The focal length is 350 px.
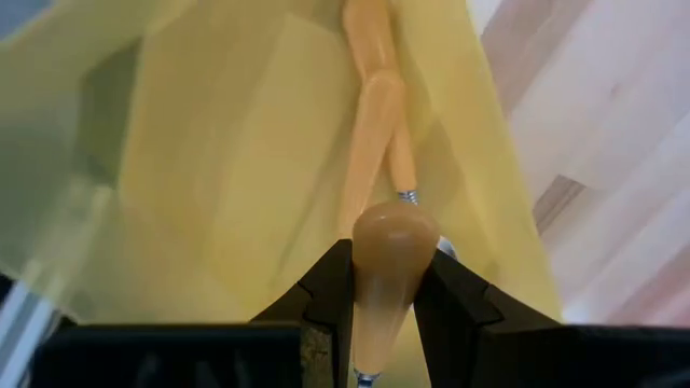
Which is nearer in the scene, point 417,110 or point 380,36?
point 380,36

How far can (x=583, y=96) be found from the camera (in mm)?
185

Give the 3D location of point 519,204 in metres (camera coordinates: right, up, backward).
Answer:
(0.106, -0.005, -0.218)

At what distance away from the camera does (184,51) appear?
15.4 cm

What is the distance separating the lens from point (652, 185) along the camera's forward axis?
22.1 centimetres

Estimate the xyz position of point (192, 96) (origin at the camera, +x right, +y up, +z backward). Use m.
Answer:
(-0.075, 0.047, -0.165)

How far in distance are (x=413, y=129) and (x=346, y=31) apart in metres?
0.06

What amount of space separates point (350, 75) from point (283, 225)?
0.09 metres

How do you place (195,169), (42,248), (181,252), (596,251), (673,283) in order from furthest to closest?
(673,283), (596,251), (181,252), (195,169), (42,248)

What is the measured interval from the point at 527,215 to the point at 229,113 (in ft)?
0.62

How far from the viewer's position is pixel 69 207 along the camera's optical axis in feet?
0.53

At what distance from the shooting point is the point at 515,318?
2.38 inches

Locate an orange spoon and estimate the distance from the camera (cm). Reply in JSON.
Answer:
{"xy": [380, 253], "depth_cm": 8.1}

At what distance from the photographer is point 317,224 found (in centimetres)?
20.6

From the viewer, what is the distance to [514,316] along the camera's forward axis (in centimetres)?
6.1

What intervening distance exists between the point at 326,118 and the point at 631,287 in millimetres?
276

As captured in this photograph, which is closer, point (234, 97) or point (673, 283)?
point (234, 97)

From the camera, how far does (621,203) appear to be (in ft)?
0.74
